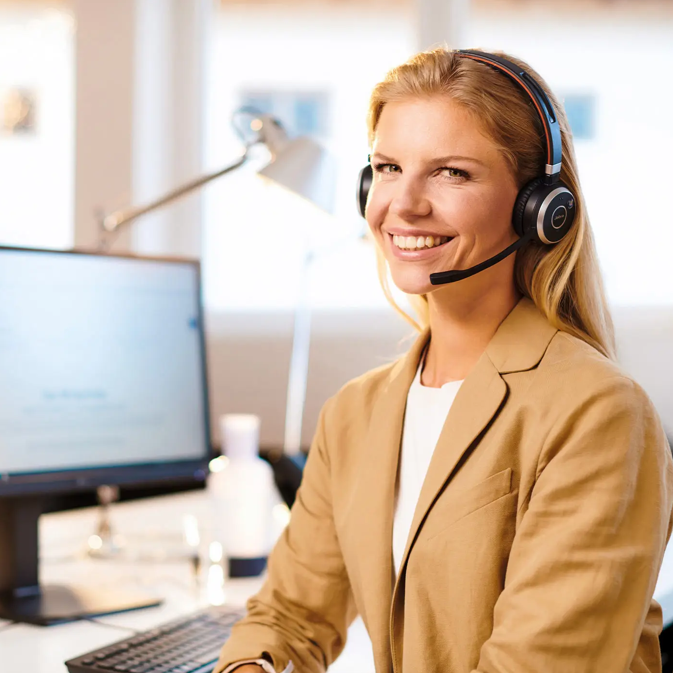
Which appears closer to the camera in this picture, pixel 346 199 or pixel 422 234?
pixel 422 234

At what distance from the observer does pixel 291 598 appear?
1027mm

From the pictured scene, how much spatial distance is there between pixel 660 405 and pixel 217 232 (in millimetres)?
1356

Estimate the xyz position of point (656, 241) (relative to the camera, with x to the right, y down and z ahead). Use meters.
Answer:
(0.89, -0.27, 2.32)

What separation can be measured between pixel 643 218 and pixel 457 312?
5.08 ft

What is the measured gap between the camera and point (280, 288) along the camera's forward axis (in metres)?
2.44

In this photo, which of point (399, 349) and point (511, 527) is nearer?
point (511, 527)

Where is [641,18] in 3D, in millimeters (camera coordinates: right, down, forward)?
(881, -918, 2391)

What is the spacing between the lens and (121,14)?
7.45 ft

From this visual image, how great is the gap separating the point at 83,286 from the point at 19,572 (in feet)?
1.50

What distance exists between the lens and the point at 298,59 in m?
2.49

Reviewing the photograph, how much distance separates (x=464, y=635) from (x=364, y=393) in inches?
13.5

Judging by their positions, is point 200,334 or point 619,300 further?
point 619,300

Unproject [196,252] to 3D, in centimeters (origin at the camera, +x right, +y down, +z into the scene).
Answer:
(-42, -25, 246)

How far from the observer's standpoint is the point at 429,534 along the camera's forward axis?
877 millimetres

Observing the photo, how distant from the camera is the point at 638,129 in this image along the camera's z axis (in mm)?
2346

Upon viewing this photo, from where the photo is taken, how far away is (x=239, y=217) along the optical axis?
2480 millimetres

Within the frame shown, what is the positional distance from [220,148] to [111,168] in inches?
14.4

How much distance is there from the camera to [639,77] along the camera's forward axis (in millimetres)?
2358

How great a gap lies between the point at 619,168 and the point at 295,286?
980mm

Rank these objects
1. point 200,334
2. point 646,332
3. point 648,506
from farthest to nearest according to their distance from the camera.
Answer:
point 646,332, point 200,334, point 648,506

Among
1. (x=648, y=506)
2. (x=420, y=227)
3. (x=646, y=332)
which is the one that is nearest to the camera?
(x=648, y=506)

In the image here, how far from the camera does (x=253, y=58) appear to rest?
98.2 inches
